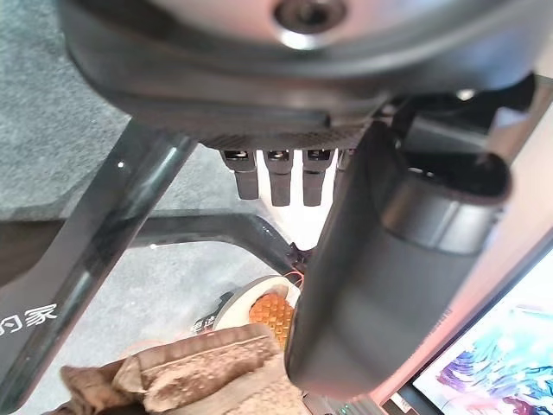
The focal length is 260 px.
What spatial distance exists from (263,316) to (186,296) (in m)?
0.594

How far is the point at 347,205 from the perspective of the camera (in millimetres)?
66

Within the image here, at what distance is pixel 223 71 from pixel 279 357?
21.5 centimetres

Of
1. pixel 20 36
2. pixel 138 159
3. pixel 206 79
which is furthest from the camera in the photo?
pixel 20 36

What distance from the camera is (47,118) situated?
1.569 feet

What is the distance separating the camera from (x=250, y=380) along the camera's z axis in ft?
0.645

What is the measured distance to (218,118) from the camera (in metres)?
0.061

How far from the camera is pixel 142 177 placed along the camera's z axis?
29.8cm

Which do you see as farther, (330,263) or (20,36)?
(20,36)

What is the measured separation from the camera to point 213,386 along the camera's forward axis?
189mm

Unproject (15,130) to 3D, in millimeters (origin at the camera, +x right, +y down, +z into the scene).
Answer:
(-478, -152, 456)

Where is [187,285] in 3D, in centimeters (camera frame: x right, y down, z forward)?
(-38.3, 25.9, 101.0)

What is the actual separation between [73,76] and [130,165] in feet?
1.153

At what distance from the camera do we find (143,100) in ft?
0.184

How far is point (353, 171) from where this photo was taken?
0.064 meters

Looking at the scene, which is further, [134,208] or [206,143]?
[134,208]

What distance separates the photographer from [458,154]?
0.052 metres

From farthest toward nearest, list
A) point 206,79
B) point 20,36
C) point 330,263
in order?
point 20,36 → point 330,263 → point 206,79

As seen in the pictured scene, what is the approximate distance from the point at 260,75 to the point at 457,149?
0.132 feet

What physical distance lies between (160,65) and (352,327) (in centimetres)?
7.3

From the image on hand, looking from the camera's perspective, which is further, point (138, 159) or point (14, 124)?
point (14, 124)

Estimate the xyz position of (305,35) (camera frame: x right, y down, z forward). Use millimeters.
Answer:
(3, -30, 44)
